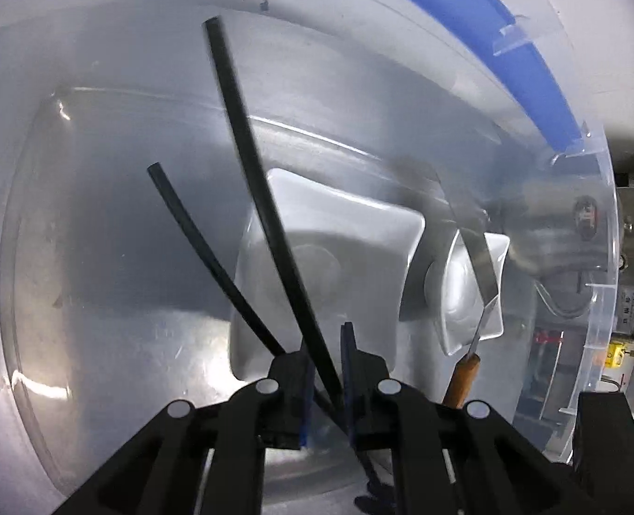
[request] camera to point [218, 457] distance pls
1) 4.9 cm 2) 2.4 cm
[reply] 1)
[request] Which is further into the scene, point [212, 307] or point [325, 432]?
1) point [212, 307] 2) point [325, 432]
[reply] 2)
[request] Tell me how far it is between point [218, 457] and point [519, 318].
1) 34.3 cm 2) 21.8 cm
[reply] 1)
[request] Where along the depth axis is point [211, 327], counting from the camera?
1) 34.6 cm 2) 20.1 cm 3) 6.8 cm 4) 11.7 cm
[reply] 4)
